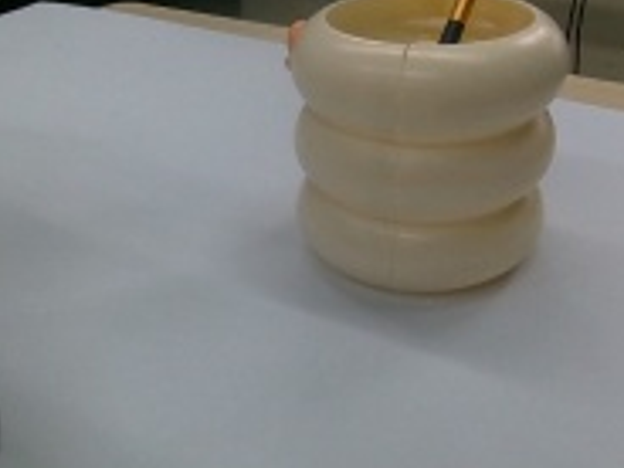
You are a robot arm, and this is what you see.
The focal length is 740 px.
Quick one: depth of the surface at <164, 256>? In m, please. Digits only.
0.327

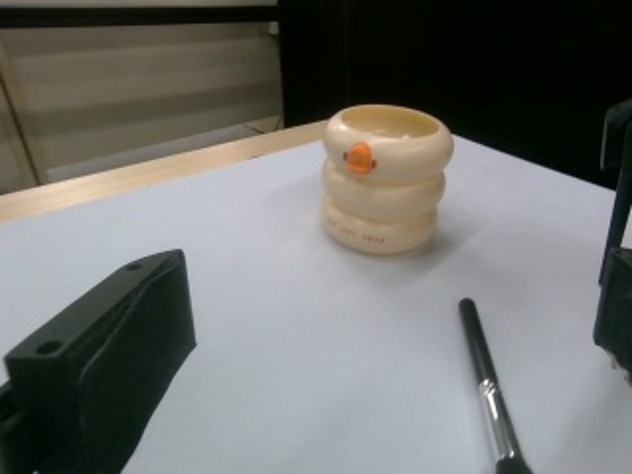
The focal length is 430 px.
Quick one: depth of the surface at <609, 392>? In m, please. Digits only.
0.240

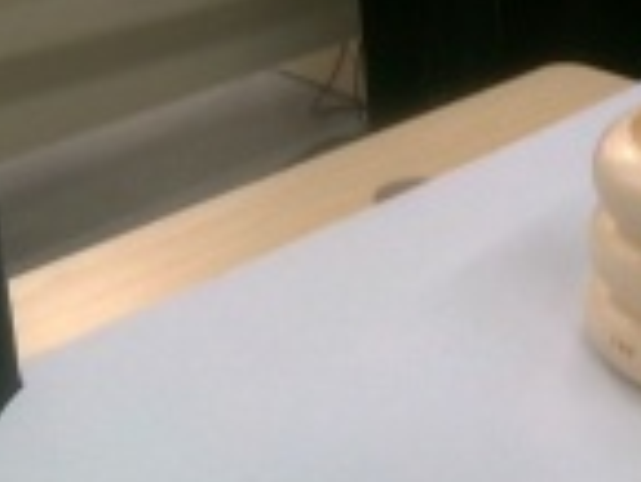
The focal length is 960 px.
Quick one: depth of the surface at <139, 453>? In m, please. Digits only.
0.375

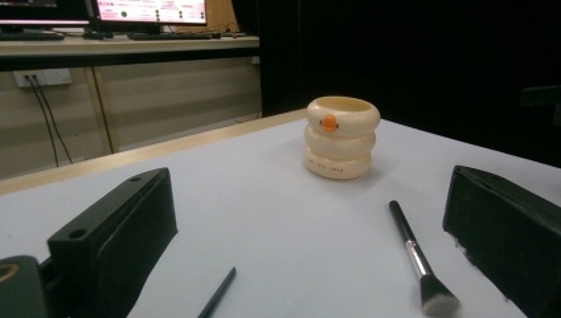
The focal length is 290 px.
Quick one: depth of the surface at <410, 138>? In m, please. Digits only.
0.561

